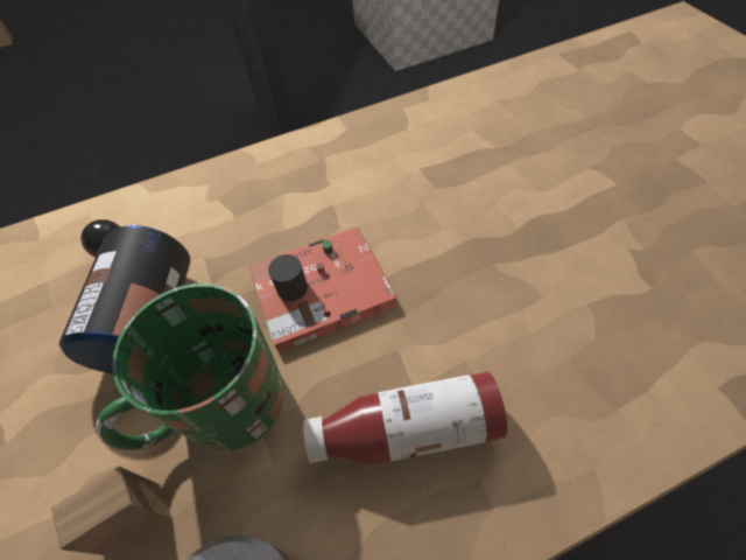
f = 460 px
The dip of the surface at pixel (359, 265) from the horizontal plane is 0°.
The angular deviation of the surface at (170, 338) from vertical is 2°.
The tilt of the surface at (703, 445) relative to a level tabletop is 0°.
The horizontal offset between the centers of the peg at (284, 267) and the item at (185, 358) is 10.6 cm.
